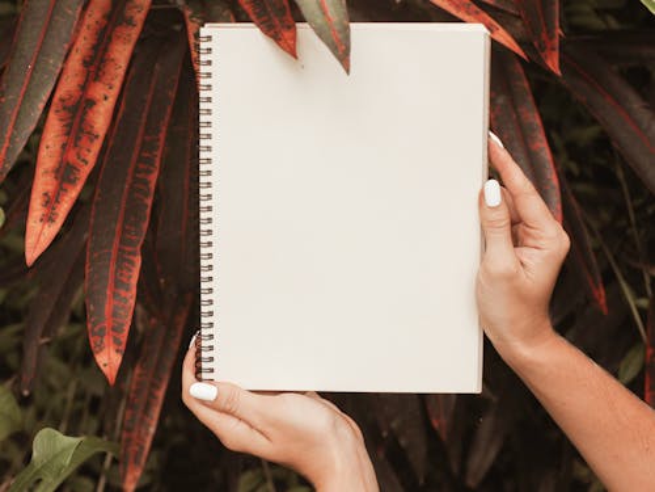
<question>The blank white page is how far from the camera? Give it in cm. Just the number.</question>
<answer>92</answer>
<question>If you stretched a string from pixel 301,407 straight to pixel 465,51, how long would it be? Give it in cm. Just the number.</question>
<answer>28</answer>
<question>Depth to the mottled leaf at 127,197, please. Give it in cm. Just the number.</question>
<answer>96</answer>
